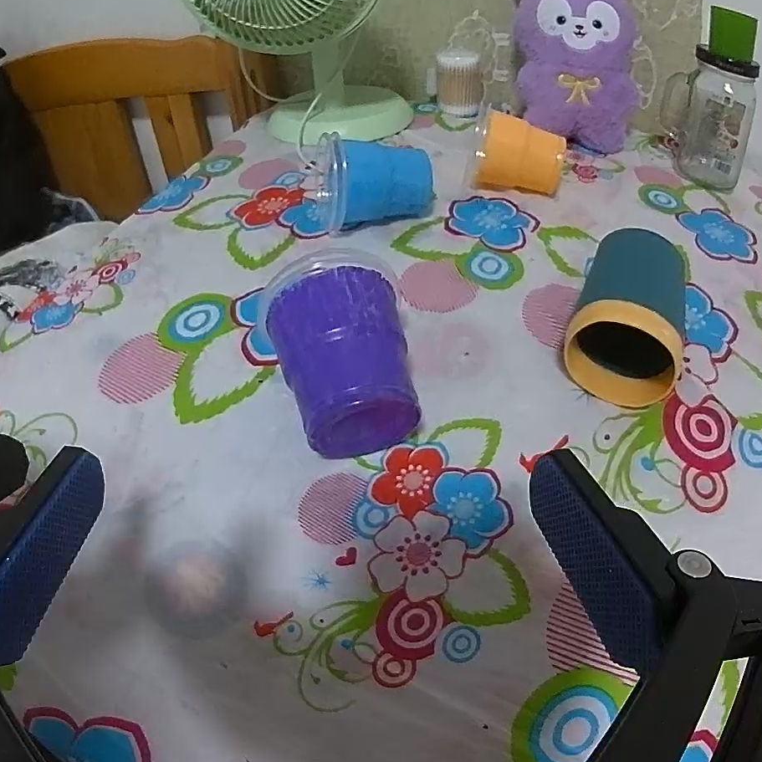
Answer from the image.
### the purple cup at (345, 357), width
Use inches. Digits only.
2.3

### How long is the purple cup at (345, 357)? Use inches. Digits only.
3.6

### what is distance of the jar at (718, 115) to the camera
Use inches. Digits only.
14.3

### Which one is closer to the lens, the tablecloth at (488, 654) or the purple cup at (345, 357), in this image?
tablecloth

